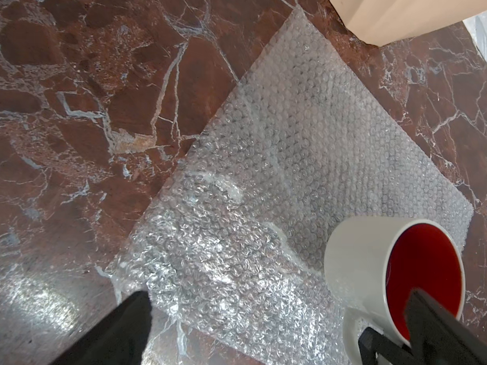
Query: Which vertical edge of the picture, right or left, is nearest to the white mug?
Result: right
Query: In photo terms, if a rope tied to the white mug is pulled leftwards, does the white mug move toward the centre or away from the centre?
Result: toward the centre
